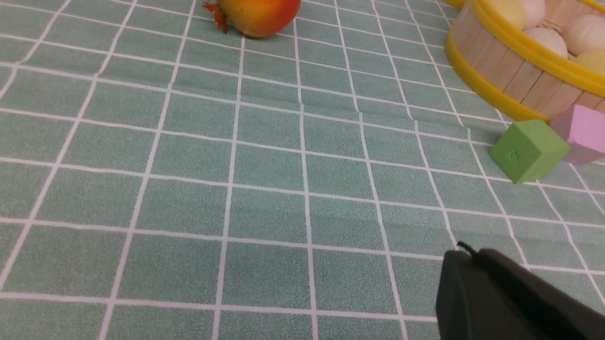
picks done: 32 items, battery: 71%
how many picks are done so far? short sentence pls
32 items have been picked so far.
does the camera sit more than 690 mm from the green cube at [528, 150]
no
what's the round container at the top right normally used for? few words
Holding or carrying items
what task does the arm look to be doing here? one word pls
Sorting
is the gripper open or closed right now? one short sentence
The gripper looks closed.
